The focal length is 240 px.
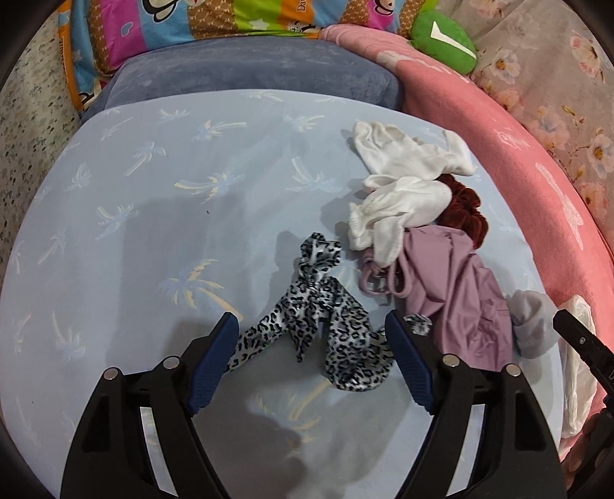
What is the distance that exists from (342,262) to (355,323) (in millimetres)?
48

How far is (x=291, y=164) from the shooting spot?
19.5 cm

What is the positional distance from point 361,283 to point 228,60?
475mm

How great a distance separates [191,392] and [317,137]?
232 millimetres

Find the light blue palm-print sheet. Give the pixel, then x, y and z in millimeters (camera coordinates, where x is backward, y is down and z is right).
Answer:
[153,230], at (-141, -15, -114)

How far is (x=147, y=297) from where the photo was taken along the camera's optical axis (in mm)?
119

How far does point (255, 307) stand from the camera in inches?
5.18

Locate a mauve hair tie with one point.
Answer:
(378, 282)

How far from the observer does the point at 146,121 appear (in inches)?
8.04

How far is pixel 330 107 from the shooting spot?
0.265m

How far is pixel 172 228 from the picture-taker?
0.145m

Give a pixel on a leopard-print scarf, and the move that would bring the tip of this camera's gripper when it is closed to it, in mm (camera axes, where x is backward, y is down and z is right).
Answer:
(318, 318), offset (4, 2, 3)

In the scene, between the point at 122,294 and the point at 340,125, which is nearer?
the point at 122,294

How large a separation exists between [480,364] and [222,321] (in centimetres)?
16.2

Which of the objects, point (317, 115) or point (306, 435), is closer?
point (306, 435)

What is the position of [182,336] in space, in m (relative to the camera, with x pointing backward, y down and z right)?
(-0.114, 0.049, -0.074)

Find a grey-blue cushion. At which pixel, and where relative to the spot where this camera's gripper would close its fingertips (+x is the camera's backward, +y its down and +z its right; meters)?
(250, 73), offset (-0.201, -0.362, -0.114)

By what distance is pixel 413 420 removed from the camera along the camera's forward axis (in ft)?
0.366

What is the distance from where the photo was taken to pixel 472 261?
5.71 inches

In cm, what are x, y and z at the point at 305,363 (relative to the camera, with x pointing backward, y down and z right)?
(-12.2, 6.2, -0.4)
